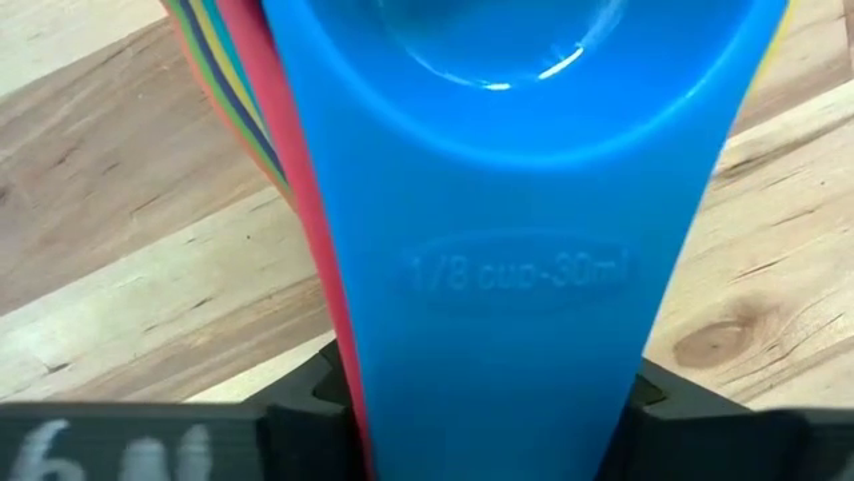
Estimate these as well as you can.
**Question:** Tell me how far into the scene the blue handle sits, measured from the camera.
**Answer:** 4.3 cm

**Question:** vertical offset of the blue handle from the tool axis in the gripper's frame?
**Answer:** 4.7 cm up

